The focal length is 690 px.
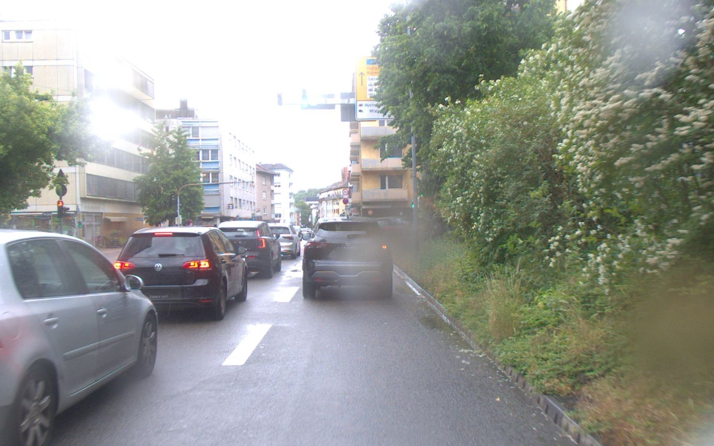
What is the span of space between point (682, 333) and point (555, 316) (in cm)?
234

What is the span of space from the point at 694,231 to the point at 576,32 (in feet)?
7.30

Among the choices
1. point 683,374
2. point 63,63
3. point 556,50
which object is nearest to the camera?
point 683,374

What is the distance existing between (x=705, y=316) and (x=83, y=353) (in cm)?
436

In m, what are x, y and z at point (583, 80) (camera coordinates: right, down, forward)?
(2.11, -1.27, 6.39)

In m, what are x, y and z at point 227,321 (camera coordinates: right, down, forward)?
(-2.01, 1.45, 10.72)

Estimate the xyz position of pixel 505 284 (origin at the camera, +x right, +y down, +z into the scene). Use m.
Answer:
(1.97, 0.78, 9.14)

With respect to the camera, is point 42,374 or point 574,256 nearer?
point 42,374

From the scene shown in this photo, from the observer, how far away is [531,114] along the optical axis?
9.30 meters

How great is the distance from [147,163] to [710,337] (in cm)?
7454

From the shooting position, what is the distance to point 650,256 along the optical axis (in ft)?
17.9

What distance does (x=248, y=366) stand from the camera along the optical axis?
23.9ft

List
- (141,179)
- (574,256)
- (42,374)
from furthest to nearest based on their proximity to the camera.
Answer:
(141,179) → (574,256) → (42,374)

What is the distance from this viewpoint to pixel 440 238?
21.5m

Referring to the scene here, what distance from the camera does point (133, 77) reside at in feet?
247

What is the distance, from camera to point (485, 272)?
1096 centimetres

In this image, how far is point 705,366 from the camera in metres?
4.36

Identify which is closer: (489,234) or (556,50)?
(556,50)

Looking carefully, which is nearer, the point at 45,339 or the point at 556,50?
the point at 45,339

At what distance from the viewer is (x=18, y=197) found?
99.8ft

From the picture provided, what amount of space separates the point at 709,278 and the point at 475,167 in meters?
6.37

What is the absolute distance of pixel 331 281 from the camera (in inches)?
513

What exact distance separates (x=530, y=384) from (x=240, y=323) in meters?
5.31
